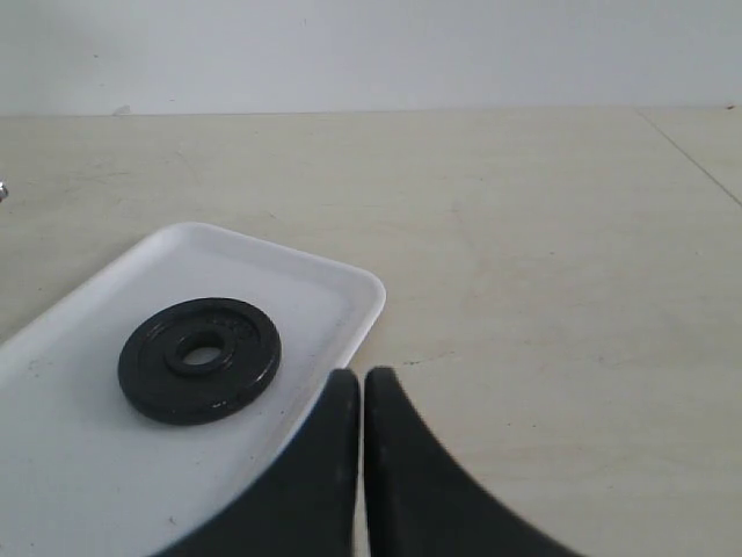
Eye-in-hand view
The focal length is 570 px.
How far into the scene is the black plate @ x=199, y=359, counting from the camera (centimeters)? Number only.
35.3
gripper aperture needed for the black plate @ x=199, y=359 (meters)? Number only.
0.091
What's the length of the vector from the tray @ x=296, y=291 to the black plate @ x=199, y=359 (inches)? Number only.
3.3
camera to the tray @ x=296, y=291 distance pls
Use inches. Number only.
16.0
